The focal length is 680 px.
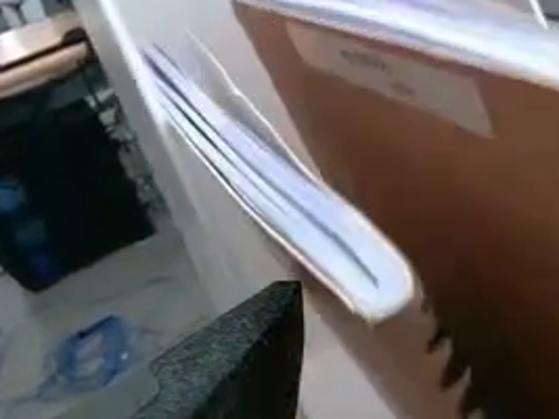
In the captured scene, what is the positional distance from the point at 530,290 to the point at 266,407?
0.059m

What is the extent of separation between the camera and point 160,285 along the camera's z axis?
222.8 centimetres

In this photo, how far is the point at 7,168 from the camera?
232.3cm

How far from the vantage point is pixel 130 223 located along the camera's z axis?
8.314 feet

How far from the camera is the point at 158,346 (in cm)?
195.8

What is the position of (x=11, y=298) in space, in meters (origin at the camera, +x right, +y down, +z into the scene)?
(-0.891, 0.300, 2.480)

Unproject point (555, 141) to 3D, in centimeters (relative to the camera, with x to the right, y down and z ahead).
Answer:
(3.9, -1.0, 9.1)

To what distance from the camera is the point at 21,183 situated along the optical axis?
2354mm

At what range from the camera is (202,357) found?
0.080m

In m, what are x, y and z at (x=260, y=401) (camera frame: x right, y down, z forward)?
(-0.002, 0.023, 0.084)

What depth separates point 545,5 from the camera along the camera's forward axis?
3.329 m

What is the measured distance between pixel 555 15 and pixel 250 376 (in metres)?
3.488

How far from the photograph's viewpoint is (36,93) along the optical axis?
2.338 meters

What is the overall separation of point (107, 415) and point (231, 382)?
13 millimetres

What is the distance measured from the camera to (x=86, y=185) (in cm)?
243.2
